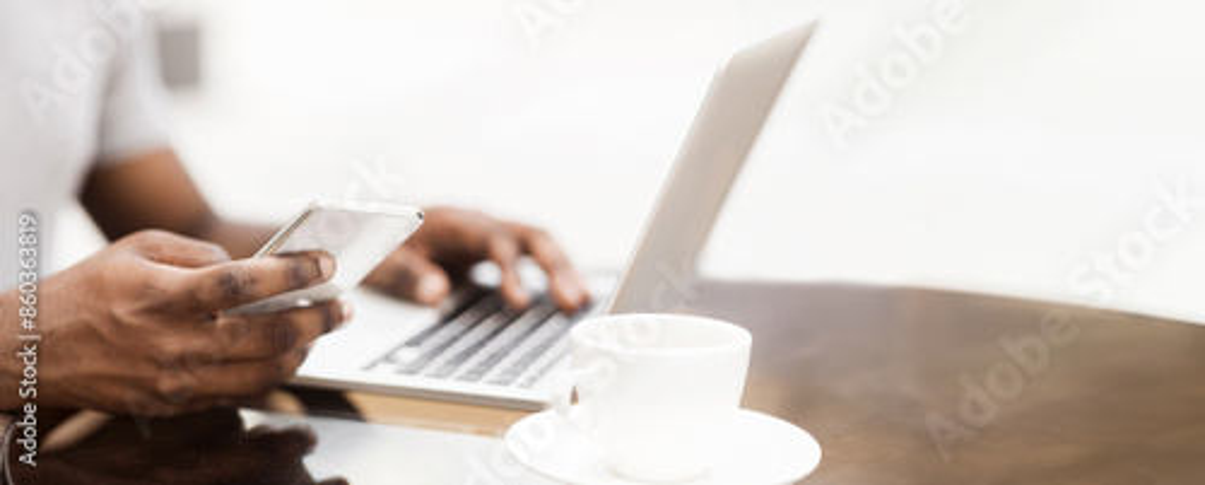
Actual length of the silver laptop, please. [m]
Approx. 0.381 m.
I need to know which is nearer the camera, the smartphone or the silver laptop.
The smartphone.
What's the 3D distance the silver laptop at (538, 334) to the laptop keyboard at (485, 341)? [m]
Approx. 0.046 m.
